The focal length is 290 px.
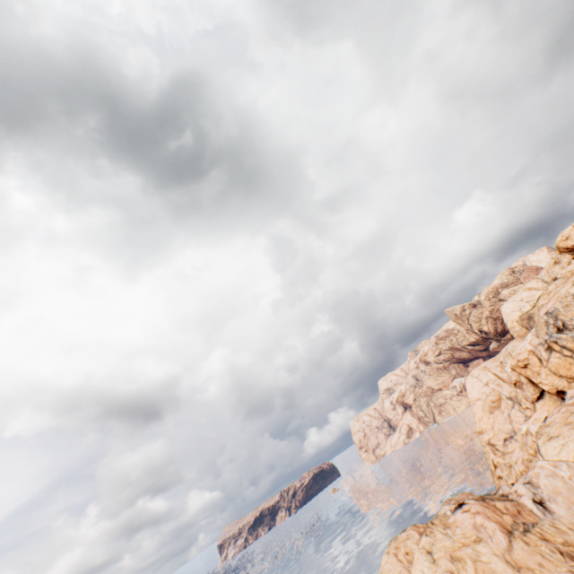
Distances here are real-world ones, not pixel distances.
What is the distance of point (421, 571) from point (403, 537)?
28.3 metres

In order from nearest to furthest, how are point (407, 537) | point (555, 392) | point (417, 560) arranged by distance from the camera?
point (417, 560) → point (407, 537) → point (555, 392)

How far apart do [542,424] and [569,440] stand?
523 cm

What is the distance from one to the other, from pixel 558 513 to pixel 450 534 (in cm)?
725

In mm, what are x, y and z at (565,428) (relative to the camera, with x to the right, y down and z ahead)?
(25440, 12905, 26219)

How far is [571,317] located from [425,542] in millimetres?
42348

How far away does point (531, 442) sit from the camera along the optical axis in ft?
160

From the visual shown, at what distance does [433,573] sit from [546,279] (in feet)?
239

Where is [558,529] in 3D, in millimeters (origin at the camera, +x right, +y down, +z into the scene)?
(17606, 15744, 18625)

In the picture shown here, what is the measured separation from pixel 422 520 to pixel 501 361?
41.6m

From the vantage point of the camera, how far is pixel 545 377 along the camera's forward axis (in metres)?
46.7

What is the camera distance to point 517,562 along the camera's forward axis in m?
17.3

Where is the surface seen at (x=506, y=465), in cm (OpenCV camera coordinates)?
(4606, 3739, 6028)

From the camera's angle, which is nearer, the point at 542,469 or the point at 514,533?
the point at 514,533

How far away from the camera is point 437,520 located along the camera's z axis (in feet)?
71.9

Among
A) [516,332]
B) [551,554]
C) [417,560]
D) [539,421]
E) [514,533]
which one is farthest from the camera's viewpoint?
[516,332]

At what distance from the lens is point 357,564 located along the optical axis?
68000mm

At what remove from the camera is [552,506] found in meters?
20.0

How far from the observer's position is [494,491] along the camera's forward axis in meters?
24.3

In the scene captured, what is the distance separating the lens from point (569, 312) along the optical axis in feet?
144

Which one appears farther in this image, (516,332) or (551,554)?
(516,332)

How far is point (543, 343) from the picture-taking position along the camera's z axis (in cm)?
4681

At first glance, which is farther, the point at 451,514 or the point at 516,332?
the point at 516,332
